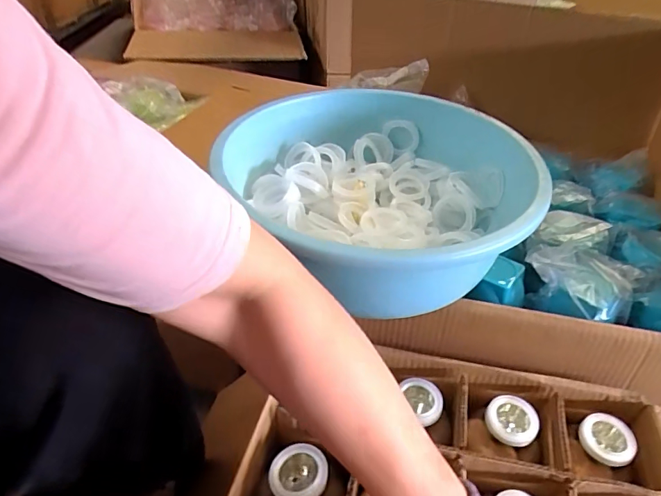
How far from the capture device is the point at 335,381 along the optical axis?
28.4cm

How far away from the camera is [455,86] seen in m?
0.835

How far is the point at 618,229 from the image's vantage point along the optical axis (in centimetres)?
62.9

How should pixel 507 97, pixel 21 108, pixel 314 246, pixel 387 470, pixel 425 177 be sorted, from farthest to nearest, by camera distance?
pixel 507 97, pixel 425 177, pixel 314 246, pixel 387 470, pixel 21 108

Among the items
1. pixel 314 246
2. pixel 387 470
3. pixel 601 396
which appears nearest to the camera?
pixel 387 470

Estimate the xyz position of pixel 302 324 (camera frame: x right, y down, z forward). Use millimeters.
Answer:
(-17, 47, 281)

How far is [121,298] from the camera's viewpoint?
25.1cm

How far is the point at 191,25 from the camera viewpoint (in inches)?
45.22

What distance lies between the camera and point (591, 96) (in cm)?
81.0

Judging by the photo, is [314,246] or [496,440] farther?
[496,440]

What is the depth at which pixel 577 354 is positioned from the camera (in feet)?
1.638

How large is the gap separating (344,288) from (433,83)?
58.9 centimetres

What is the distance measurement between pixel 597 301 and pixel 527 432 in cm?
17.9

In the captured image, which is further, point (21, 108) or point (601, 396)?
point (601, 396)

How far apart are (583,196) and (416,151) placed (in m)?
0.281

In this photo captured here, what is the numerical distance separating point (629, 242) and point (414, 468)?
51.8 cm

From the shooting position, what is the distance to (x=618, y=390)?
0.485 m

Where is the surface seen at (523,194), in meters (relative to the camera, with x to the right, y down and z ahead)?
(0.246, -0.069, 0.548)

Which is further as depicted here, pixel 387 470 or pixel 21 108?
pixel 387 470

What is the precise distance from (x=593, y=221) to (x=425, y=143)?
276 millimetres

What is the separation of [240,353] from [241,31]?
987 millimetres

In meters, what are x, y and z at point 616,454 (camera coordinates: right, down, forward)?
(0.295, 0.213, 0.436)

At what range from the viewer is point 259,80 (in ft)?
3.557
